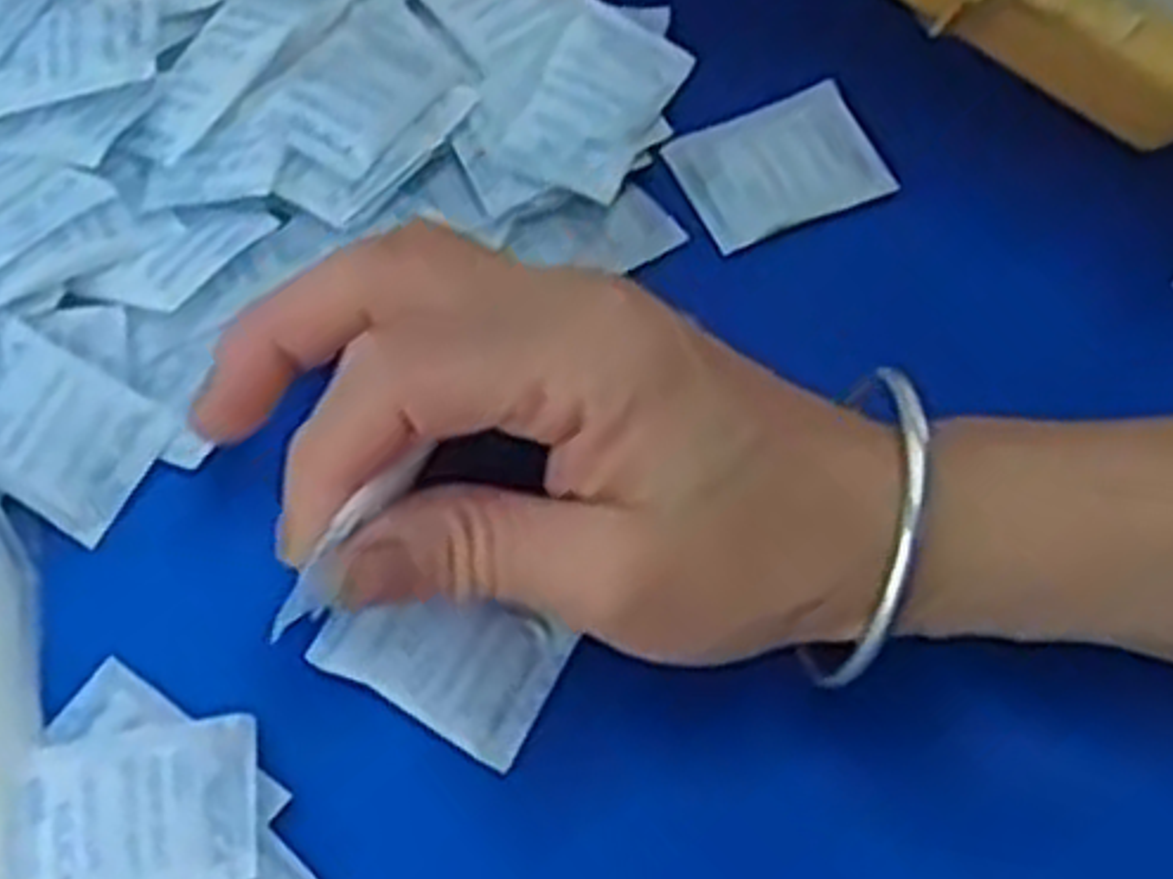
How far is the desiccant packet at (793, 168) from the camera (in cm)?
37.2
